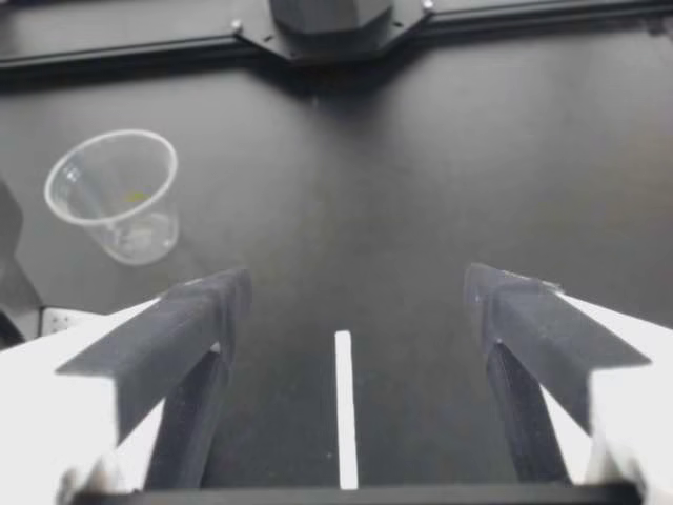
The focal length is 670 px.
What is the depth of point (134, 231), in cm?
49.5
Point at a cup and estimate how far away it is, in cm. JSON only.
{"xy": [117, 194], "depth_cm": 53.4}
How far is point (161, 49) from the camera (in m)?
0.635
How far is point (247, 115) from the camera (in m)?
0.591
